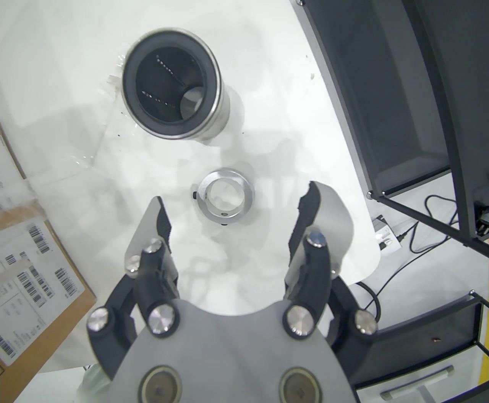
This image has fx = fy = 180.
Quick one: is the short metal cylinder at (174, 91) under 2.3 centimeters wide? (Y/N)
N
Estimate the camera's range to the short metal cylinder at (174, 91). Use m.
about 0.127 meters
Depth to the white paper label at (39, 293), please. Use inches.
about 6.3 inches
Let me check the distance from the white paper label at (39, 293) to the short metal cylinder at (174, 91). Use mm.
about 227 millimeters
